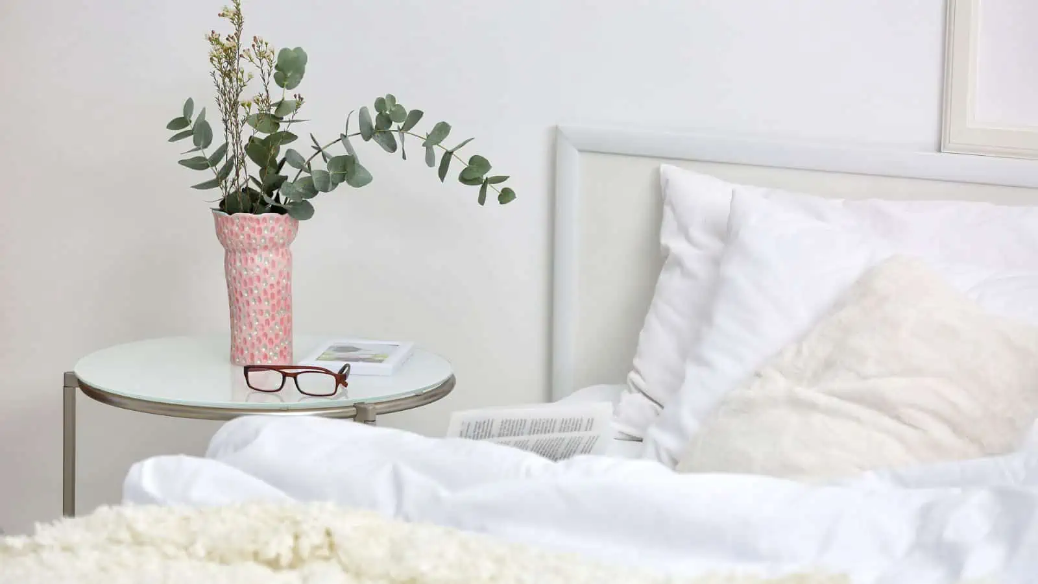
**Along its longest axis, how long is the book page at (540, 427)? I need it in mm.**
187

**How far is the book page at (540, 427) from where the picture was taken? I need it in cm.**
190.0

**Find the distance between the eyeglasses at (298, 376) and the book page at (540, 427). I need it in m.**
0.466

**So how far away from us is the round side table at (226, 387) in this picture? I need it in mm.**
2186

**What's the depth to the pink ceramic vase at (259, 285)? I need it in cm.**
224.7

